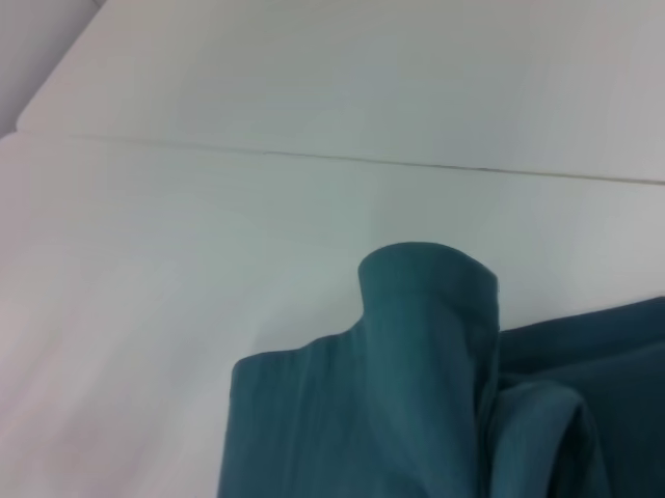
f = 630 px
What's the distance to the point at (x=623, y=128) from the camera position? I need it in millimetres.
About 376 millimetres
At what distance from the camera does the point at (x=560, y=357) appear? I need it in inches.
About 12.4 inches
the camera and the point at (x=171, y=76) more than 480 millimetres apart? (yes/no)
Yes
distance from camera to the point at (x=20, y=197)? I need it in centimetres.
About 63.4 centimetres
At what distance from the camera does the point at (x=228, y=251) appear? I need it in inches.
About 18.2 inches
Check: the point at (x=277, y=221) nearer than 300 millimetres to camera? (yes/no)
No
